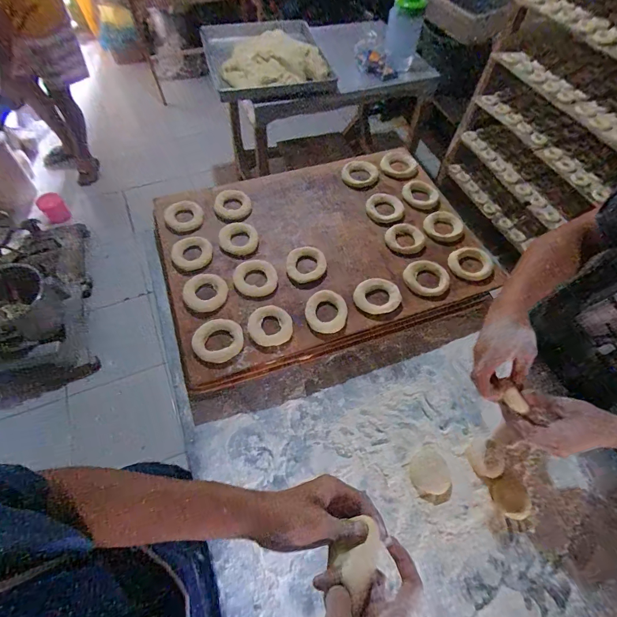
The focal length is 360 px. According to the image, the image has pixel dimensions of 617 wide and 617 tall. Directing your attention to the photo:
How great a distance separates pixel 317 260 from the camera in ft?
2.173

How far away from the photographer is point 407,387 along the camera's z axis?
0.609 metres

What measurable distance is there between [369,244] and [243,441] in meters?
0.433

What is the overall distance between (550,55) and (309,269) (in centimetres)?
159.9

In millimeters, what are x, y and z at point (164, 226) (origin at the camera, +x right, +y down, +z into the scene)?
(-286, -162, 709)

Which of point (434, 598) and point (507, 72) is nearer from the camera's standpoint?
point (434, 598)

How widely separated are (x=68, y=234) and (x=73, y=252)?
0.871 ft

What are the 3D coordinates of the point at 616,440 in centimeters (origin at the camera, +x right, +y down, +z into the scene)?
(39.7, 17.1, 46.0)

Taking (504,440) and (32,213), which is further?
(32,213)

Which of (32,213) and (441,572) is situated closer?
(441,572)

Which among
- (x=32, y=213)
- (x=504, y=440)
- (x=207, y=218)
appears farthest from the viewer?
(x=32, y=213)

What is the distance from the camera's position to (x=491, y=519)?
50.8 centimetres

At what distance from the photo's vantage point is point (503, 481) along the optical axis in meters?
0.530

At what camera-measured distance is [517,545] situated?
49.6 centimetres

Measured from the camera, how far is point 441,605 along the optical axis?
0.458 meters

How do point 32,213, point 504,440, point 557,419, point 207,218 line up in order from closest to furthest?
point 557,419 < point 504,440 < point 207,218 < point 32,213

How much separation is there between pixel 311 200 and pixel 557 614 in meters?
0.755

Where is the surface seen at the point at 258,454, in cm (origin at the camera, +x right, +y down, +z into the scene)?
(-7.8, 22.5, 55.0)

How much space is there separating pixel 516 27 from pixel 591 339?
1489 millimetres

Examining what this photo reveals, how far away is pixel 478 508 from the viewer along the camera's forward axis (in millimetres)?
515

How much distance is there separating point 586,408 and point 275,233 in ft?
1.899

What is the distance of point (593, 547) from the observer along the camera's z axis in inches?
19.77

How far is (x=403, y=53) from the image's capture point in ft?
5.062
